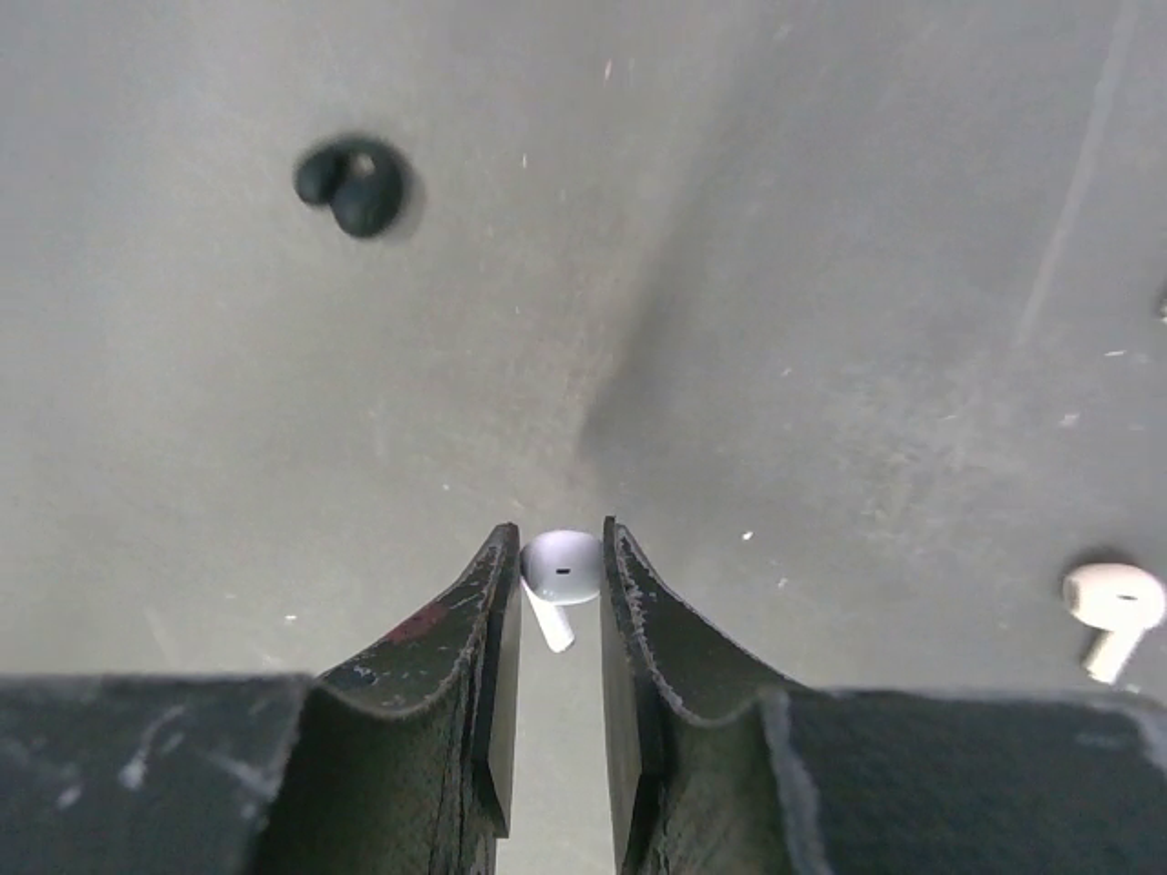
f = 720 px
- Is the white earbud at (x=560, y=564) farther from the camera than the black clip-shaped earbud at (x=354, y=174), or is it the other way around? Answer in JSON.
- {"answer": "black clip-shaped earbud"}
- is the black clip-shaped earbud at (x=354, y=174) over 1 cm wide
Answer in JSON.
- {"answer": true}
